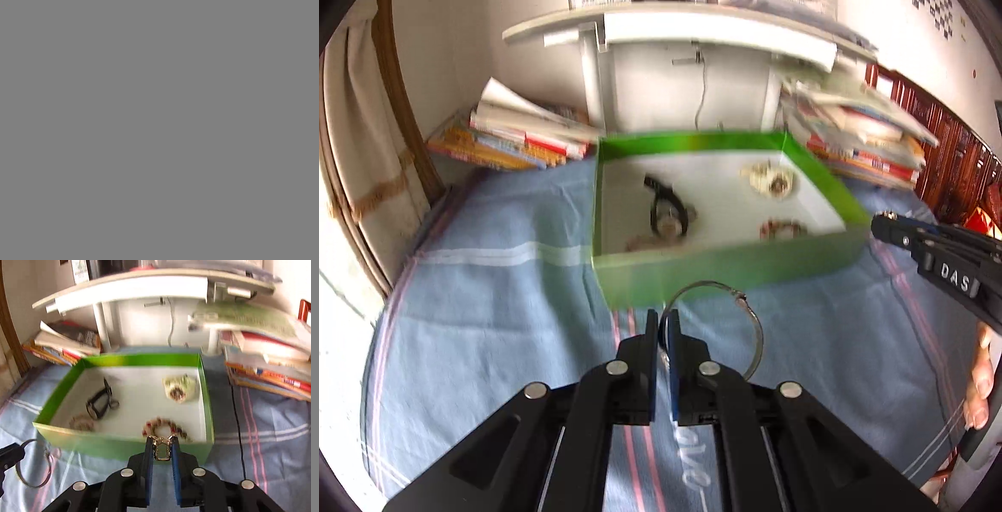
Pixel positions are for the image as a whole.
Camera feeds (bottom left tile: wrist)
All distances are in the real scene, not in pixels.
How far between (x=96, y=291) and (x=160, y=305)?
30.5 cm

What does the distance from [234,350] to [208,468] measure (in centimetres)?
22.7

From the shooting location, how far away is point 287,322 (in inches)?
9.01

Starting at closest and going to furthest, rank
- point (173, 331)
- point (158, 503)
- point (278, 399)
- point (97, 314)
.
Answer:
point (158, 503), point (278, 399), point (97, 314), point (173, 331)

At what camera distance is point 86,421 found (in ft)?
0.931

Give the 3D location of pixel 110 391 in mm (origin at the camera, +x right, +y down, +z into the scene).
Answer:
(-97, 9, 335)

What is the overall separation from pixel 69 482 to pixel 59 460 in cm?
5.2

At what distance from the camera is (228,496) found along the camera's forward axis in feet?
0.180

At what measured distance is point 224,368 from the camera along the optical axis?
396 millimetres

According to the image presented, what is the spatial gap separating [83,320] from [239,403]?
572 mm

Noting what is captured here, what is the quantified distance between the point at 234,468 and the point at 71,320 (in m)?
0.683

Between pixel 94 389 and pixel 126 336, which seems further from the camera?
pixel 126 336

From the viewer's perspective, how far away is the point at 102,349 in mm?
502

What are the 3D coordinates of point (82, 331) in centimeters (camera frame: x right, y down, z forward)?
(-25.3, -19.3, 49.3)

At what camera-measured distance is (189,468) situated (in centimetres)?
7.4

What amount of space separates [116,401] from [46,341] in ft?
0.963

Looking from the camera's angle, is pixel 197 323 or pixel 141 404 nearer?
pixel 197 323

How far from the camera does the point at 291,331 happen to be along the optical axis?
194mm

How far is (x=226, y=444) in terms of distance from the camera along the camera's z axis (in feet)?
0.749

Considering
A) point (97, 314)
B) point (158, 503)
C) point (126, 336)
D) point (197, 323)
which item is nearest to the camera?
point (158, 503)

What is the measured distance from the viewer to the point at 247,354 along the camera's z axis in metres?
0.278

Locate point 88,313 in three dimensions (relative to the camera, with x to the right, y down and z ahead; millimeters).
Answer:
(-243, -271, 499)

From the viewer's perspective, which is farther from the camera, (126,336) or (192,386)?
(126,336)
